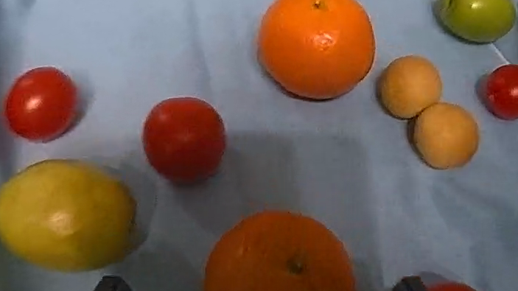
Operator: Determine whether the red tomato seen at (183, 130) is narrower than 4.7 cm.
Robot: Yes.
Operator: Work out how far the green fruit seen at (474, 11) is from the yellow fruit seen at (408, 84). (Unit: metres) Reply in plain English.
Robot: The direct distance between the green fruit seen at (474, 11) and the yellow fruit seen at (408, 84) works out to 0.071 m.
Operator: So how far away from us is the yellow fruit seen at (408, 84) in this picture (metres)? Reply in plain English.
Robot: In this image, the depth of the yellow fruit seen at (408, 84) is roughly 0.170 m.
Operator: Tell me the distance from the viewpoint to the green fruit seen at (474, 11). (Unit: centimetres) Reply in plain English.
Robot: The green fruit seen at (474, 11) appears at a camera distance of 19.9 cm.
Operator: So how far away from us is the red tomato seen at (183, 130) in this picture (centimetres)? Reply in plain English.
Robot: From where the picture was taken, the red tomato seen at (183, 130) is about 14.3 cm away.
